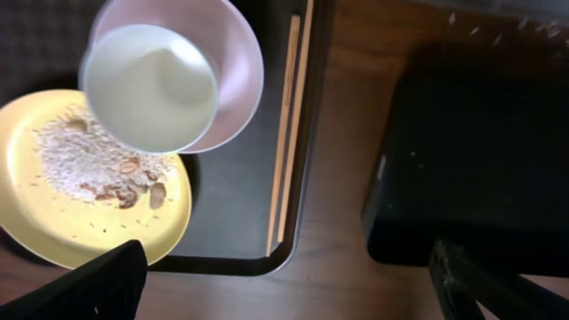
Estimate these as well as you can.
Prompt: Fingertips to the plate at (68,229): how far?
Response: 0.298 meters

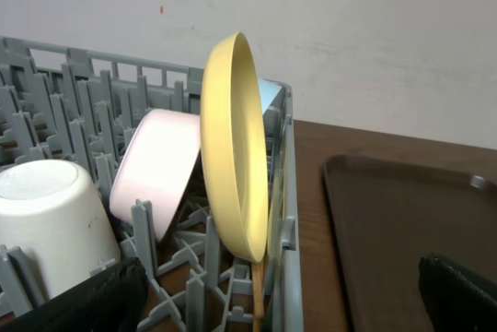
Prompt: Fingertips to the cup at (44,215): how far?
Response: 0.168 meters

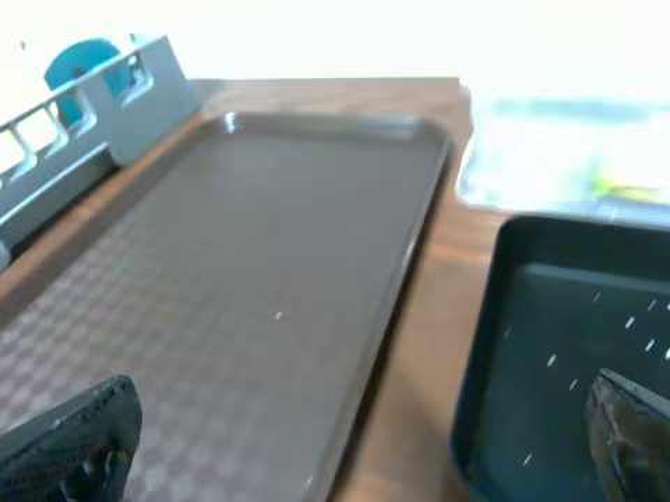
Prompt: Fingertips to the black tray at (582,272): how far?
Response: 0.254 meters

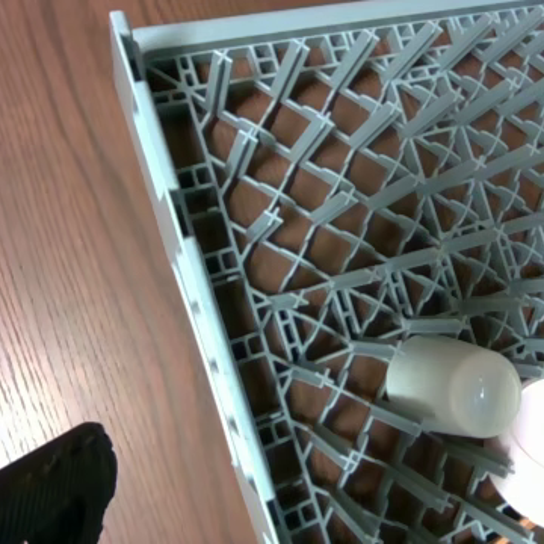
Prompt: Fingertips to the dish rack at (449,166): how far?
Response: 0.389 meters

